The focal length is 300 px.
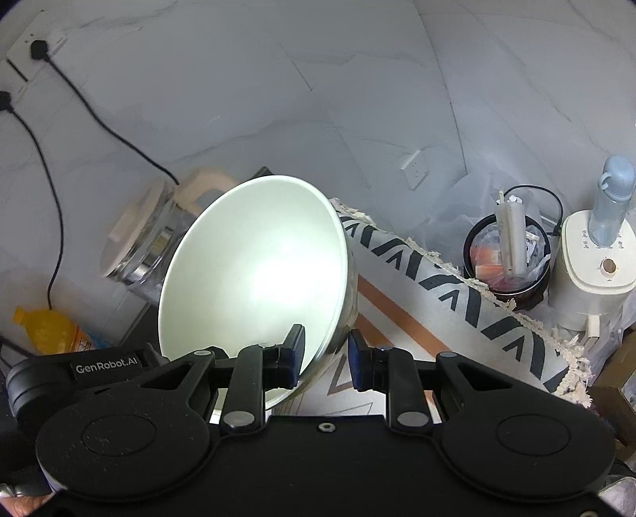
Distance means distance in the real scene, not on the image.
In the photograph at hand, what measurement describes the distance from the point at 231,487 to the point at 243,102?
50.4cm

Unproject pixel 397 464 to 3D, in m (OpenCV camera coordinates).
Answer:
(0.013, 0.037, 0.044)

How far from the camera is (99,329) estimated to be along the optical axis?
1.401 ft

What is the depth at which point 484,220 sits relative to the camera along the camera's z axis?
66.4cm

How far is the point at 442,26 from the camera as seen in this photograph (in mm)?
488

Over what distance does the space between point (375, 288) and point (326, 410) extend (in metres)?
0.138

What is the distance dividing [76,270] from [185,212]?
10.59 inches

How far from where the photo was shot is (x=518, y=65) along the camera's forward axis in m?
0.433

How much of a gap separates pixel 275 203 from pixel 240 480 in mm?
157

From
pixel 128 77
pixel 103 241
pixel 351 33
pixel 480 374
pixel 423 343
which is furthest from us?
pixel 351 33

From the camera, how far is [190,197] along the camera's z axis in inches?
12.34

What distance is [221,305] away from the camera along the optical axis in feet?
0.632

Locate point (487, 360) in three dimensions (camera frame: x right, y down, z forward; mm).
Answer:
(140, 85, 220)

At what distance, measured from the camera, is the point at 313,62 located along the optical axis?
0.452 m

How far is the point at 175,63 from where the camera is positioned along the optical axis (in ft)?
1.063

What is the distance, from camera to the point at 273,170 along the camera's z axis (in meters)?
0.515

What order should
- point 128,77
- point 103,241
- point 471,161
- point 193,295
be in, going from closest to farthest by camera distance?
point 193,295
point 128,77
point 103,241
point 471,161

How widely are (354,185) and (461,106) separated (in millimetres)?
414

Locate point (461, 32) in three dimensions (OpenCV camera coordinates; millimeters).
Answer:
(309, -529, 468)

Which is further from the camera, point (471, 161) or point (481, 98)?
point (471, 161)

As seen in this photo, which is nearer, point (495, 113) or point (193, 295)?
point (193, 295)

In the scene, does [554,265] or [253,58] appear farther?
[554,265]

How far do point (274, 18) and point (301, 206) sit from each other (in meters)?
0.435
